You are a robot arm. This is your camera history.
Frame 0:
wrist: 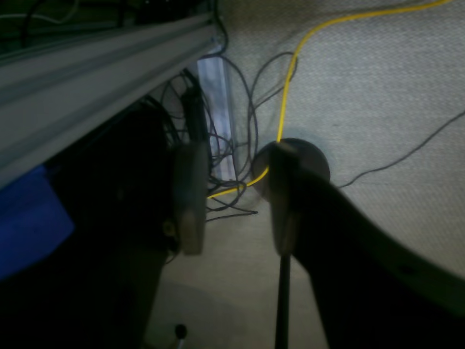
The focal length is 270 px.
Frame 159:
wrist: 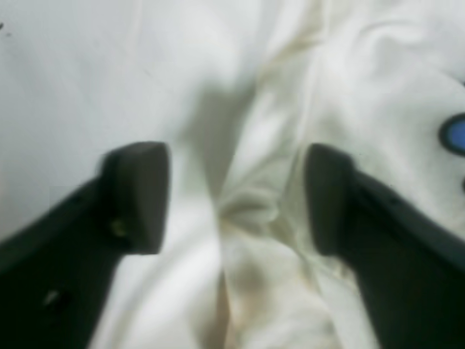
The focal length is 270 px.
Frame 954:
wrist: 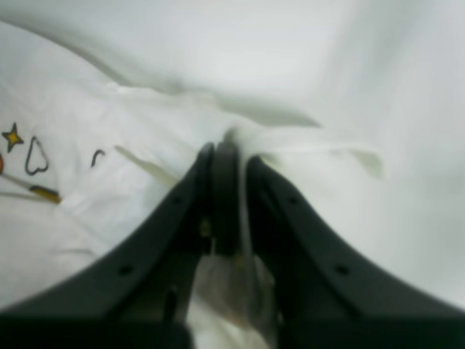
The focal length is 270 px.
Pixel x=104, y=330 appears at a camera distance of 40 mm.
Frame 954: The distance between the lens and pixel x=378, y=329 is 39 mm.
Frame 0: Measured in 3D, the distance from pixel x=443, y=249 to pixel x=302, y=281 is 421 mm.
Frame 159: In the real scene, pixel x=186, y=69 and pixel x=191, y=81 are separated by 8 mm, point to point.
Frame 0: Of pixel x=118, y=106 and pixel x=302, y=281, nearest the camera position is pixel x=118, y=106.
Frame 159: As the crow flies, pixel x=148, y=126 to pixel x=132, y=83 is 30 mm.
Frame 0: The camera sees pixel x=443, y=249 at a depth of 744 mm.
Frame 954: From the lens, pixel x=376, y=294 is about 51 mm away.
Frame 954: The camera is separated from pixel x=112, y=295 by 50 mm.
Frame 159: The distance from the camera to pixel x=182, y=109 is 173 mm.
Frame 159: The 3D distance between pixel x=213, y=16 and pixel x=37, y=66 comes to 124 mm.
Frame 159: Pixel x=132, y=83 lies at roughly 175 mm from the camera.
